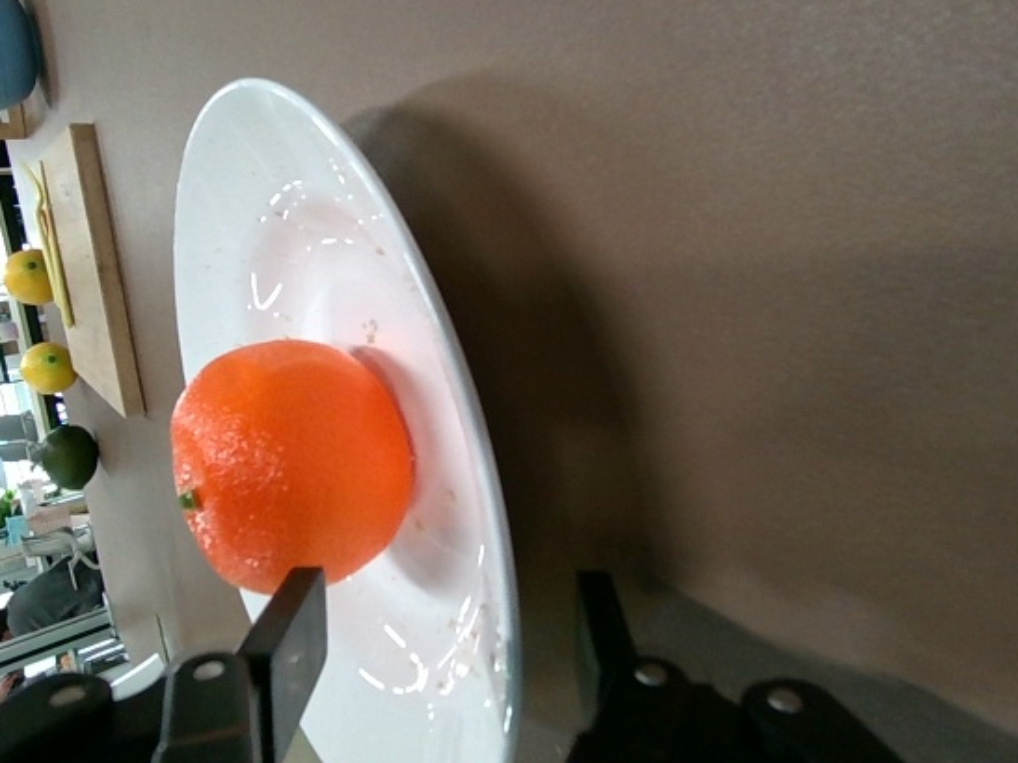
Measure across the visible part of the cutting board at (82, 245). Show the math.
Actual span ≈ 23.7 cm
Edge pixels: (63, 133), (111, 404)
Span in pixels = sqrt((111 - 63)^2 + (404 - 133)^2) = 275 px
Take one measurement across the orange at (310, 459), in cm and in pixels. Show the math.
Actual span ≈ 6.5 cm
Edge pixels: (177, 484), (408, 442)
Span in pixels = sqrt((408 - 177)^2 + (484 - 442)^2) = 235 px
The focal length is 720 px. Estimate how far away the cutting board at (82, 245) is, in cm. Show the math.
Depth = focal length * actual span / span in pixels = 720 * 23.7 / 275 = 62.1 cm
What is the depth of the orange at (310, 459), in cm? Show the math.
Depth = focal length * actual span / span in pixels = 720 * 6.5 / 235 = 19.9 cm
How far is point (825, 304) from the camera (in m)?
0.11
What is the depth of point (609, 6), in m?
0.14
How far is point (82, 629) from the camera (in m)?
1.48
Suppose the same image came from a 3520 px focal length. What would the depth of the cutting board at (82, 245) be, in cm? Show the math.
Depth = focal length * actual span / span in pixels = 3520 * 23.7 / 275 = 303.4 cm
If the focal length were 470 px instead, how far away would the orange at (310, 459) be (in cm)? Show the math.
Depth = focal length * actual span / span in pixels = 470 * 6.5 / 235 = 13.0 cm
